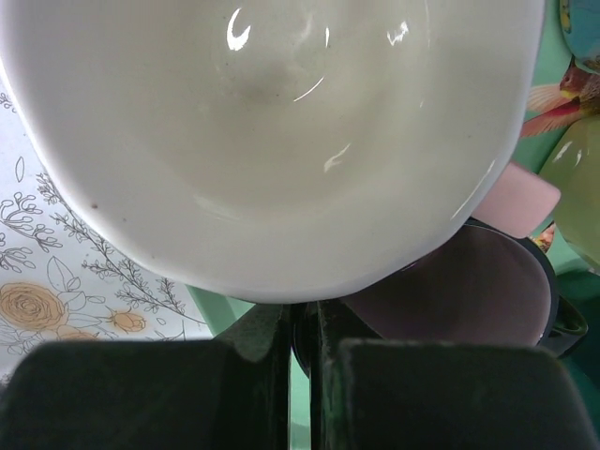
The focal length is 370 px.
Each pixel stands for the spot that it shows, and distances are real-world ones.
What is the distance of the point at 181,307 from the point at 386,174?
18.3 cm

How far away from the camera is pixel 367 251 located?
0.079 metres

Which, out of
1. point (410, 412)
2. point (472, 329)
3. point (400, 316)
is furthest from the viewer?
point (400, 316)

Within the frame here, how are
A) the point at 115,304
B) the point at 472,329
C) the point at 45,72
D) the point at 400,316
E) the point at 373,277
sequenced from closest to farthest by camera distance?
the point at 45,72 → the point at 373,277 → the point at 472,329 → the point at 400,316 → the point at 115,304

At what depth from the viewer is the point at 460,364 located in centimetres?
3.2

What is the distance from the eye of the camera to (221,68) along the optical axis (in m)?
0.141

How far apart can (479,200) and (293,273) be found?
0.040 metres

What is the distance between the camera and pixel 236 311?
0.232 metres

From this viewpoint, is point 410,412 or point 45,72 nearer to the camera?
point 410,412

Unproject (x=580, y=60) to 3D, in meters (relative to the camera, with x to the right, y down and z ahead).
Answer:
(0.121, -0.074, 0.159)

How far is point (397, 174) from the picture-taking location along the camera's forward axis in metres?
0.087

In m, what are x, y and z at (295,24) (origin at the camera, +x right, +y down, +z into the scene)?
(-0.003, -0.080, 0.143)

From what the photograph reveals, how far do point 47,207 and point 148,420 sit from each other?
0.200 m

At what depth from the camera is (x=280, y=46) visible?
5.76 inches

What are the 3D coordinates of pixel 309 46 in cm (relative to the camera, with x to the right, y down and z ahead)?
(0.2, -7.2, 14.5)

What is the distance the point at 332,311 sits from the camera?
95 millimetres

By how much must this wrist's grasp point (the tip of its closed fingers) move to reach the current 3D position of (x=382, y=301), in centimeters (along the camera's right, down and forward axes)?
(3.9, 1.5, 2.6)

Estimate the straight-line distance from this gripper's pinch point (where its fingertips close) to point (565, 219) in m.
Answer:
0.132

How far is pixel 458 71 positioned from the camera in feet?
0.242

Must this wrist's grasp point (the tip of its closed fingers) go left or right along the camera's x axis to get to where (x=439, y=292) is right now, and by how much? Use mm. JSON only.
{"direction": "right", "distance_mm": 64}

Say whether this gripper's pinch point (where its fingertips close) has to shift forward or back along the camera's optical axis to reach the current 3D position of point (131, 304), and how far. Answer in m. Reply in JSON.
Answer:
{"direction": "forward", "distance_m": 0.077}

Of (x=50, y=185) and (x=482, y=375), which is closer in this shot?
(x=482, y=375)

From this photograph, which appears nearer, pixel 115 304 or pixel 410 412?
pixel 410 412

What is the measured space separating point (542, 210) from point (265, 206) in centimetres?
6.8

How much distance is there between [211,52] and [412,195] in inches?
3.98

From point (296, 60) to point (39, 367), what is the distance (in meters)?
0.142

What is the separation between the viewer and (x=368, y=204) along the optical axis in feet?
0.286
